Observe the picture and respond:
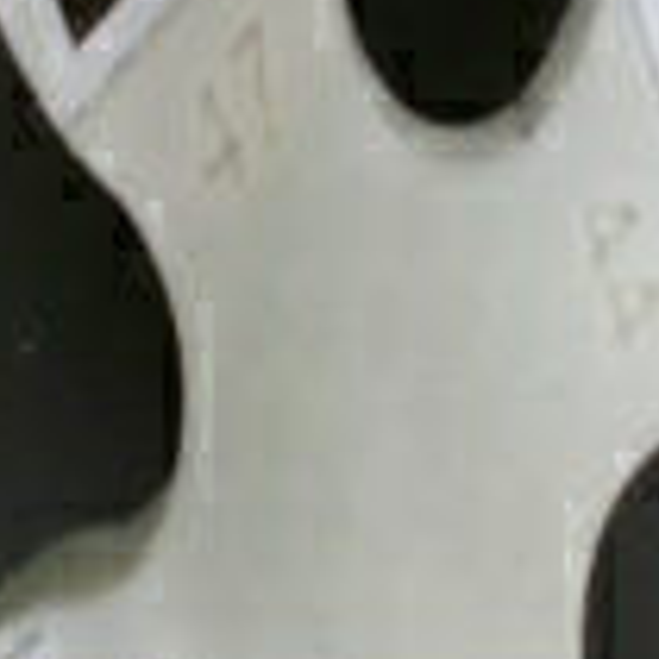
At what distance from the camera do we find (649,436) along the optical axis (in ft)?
0.311

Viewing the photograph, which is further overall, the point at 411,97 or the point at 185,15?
the point at 411,97

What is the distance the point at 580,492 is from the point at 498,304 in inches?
0.54

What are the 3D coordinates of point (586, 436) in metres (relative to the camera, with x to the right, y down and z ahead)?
(0.025, 0.006, 0.095)

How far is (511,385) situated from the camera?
9.4 centimetres

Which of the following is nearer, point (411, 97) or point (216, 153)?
point (216, 153)

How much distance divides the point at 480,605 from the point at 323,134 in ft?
0.100

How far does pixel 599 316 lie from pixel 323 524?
0.029 meters

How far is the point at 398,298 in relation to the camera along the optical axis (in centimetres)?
9.3

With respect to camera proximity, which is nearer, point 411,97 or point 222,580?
point 222,580

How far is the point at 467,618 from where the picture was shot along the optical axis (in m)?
0.098

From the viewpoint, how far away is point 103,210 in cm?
13.2

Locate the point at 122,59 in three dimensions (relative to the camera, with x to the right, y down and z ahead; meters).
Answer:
(-0.018, -0.013, 0.088)

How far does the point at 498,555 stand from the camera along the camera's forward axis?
9.7cm

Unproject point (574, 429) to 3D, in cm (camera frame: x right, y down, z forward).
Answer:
(2.4, 0.5, 9.5)

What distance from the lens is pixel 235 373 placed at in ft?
0.309

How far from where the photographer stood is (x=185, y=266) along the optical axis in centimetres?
9.2

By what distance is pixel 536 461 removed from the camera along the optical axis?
0.095 metres

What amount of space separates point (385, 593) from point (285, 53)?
1.23 inches

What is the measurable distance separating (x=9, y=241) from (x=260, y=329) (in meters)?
0.054

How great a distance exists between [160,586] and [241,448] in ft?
0.038
